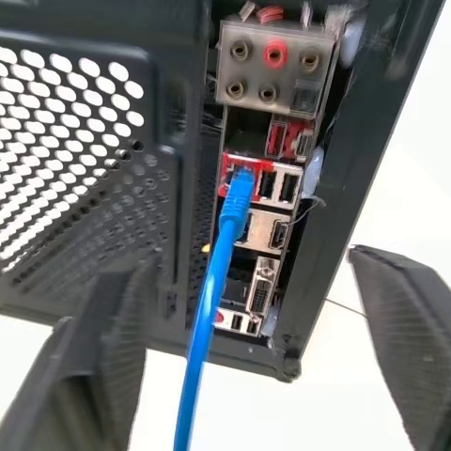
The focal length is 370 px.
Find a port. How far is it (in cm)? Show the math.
Pixel: (290, 180)
Endpoints: (285, 202), (292, 175)
Size in the image = √((292 − 285)² + (202 − 175)²) = 28 px
Real size ≈ 1.2 cm
Depth = focal length × real size ÷ size in the image = 370 × 1.2 ÷ 28 = 15.9 cm
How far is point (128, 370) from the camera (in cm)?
7.3
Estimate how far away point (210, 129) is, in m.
0.141
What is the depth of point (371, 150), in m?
0.134
